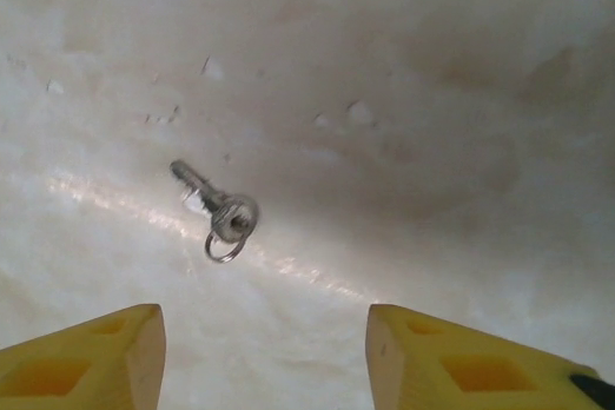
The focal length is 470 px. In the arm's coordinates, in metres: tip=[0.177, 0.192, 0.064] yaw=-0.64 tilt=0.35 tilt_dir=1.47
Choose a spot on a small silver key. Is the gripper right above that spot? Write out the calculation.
Small silver key: at (219, 206)
Going straight down, the gripper lands at: (297, 235)
Offset right in the image ~ -0.025 m
Offset up in the image ~ 0.009 m
Image right, in the arm's axes = (cos(yaw), sin(yaw)) = (cos(-0.64), sin(-0.64)) = (0.802, -0.597)
Image up, in the arm's axes = (-sin(yaw), cos(yaw)) = (0.597, 0.802)
Move = offset right * image right + offset up * image up = -0.025 * (0.802, -0.597) + 0.009 * (0.597, 0.802) = (-0.015, 0.022) m
New position = tip + move = (0.177, 0.192) + (-0.015, 0.022) = (0.162, 0.214) m
Distance to move = sqrt((-0.015)**2 + 0.022**2) = 0.027 m
Lined up (within 0.02 m)? 0.027 >= 0.02, so no
